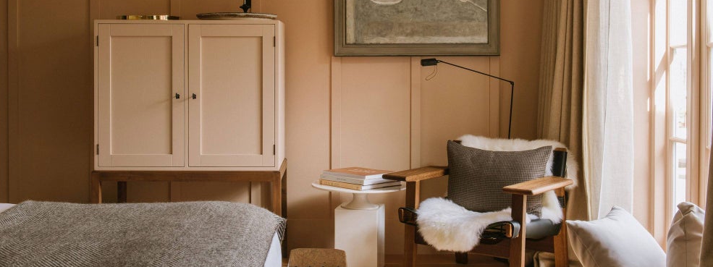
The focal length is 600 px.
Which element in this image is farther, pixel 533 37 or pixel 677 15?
pixel 533 37

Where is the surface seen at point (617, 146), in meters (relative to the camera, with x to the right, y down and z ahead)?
(1.13, 0.06, 2.63)

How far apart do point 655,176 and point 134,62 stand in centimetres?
251

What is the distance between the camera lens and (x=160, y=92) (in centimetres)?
307

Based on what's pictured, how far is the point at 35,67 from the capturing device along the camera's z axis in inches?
139

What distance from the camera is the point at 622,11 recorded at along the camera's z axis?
2.60 m

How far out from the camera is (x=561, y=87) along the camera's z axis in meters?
3.04

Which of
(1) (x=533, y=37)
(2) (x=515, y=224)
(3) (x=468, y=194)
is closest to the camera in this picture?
(2) (x=515, y=224)

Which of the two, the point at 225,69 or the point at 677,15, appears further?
the point at 225,69

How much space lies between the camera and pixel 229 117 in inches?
122

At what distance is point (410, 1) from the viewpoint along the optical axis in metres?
3.45

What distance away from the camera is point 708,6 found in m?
2.08

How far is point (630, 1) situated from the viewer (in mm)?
2653

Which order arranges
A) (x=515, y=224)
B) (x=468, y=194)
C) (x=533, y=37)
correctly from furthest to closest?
1. (x=533, y=37)
2. (x=468, y=194)
3. (x=515, y=224)

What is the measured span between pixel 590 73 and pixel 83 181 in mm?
2876

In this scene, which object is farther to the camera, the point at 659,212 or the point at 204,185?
the point at 204,185

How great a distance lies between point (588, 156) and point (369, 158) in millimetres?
1262

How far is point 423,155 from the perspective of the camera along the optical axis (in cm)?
356

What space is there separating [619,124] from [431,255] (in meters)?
1.38

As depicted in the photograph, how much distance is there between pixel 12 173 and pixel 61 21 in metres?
0.95

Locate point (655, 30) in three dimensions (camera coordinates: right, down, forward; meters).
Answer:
(1.29, -0.44, 2.61)

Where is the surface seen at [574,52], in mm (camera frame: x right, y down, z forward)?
(1047, -390, 2899)

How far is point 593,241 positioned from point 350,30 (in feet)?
7.29
